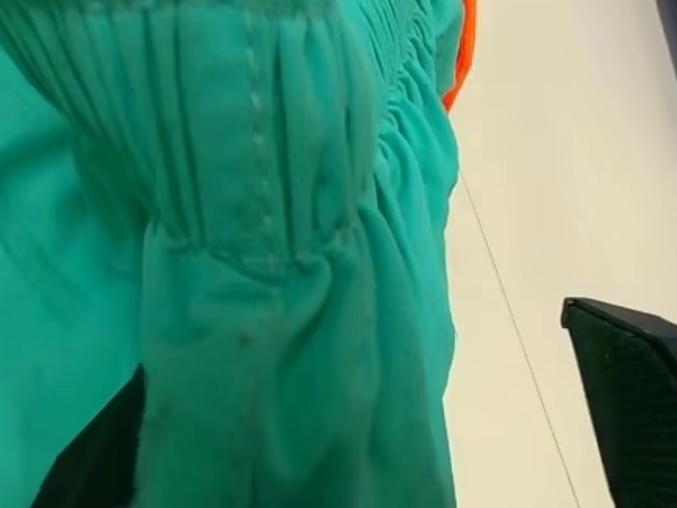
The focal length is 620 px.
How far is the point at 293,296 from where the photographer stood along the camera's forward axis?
6.7 centimetres

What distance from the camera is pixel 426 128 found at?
0.437 feet

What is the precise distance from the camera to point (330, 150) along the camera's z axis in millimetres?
68

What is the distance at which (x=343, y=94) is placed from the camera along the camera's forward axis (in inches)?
2.68

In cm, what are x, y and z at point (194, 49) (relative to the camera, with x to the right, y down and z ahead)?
(-1.4, -2.0, 6.1)

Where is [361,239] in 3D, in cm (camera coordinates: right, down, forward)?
(0.3, -0.2, 7.4)

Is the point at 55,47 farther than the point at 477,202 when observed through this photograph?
No

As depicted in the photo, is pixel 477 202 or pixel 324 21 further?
pixel 477 202

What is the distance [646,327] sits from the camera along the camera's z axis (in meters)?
0.082

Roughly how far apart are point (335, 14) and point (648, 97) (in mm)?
358

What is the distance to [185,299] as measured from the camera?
65 millimetres

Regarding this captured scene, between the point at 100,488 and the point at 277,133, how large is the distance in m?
0.041

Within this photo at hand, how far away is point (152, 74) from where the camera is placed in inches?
2.43

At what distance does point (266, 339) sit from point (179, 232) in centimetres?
1.5

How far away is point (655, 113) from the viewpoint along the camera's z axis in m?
0.370

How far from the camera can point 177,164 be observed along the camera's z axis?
6.4cm

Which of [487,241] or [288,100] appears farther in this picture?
[487,241]

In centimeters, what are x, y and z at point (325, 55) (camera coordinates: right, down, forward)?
(-0.1, -2.1, 6.6)

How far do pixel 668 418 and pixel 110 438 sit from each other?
0.064 meters

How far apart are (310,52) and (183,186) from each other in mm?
19
